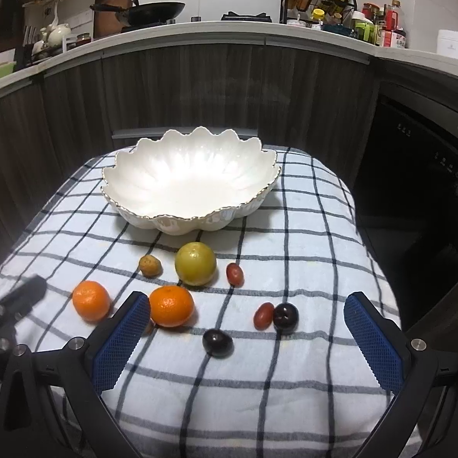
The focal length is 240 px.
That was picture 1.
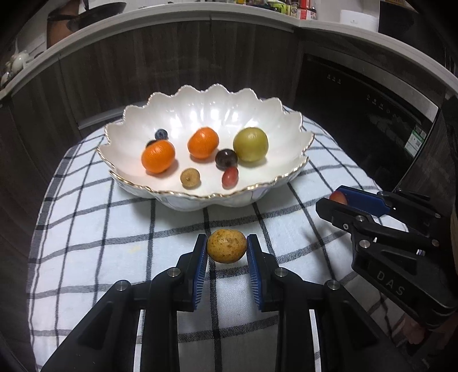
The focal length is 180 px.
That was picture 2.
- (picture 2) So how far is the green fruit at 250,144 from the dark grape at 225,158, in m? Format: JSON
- {"answer_m": 0.036}
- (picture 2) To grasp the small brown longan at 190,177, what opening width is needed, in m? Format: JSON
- {"answer_m": 0.023}
